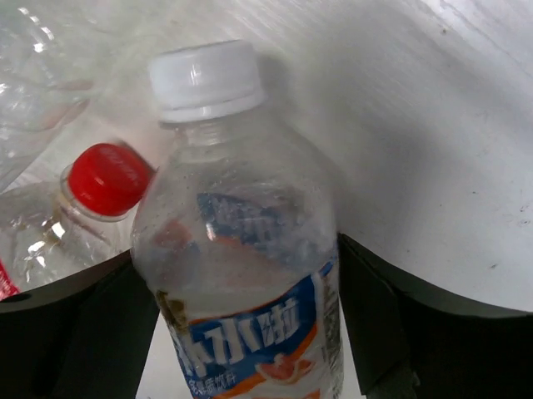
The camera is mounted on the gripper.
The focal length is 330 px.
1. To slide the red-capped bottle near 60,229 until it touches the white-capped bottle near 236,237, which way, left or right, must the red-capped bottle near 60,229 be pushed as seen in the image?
right
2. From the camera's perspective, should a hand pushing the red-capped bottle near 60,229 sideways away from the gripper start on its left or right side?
right
